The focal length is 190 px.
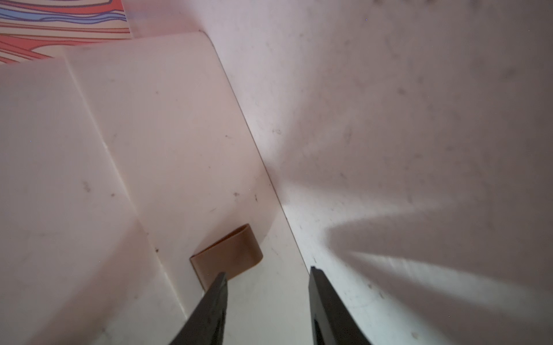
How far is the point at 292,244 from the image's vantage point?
0.124m

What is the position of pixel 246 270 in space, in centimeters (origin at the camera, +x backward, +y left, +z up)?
(-10.6, 1.2, -5.0)

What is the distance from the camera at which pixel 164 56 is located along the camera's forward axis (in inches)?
4.37

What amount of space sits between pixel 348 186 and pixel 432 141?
0.100 feet

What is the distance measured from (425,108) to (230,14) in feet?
0.315

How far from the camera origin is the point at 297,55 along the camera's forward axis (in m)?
0.071

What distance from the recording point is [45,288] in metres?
0.081

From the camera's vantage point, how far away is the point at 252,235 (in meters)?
0.109

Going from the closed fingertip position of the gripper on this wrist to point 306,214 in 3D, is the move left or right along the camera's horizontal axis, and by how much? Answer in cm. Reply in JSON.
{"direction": "right", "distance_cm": 2.0}

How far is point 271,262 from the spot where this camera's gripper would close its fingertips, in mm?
21

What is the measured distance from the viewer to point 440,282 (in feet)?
0.190

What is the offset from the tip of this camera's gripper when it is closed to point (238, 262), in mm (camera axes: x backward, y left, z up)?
(-9, 16, 6)

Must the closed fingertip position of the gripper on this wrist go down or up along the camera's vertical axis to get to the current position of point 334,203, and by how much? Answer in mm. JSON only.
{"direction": "up", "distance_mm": 38}

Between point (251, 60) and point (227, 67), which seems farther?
point (227, 67)

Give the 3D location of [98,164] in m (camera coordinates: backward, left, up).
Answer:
(-0.093, 0.082, 0.003)

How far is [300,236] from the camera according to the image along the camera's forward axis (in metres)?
0.120

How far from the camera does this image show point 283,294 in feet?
0.382

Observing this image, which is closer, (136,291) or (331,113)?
(331,113)

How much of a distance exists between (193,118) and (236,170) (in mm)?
37

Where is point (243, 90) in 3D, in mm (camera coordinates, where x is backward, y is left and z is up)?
(-113, 14, 44)

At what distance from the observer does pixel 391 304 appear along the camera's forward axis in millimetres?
78

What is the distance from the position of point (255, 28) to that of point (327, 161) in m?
0.062

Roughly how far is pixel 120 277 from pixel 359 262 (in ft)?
0.360

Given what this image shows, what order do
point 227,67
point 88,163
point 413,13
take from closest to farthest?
1. point 413,13
2. point 88,163
3. point 227,67

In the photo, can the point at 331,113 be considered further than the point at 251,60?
No

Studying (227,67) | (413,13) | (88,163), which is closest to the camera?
(413,13)

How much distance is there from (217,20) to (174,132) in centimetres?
6.4
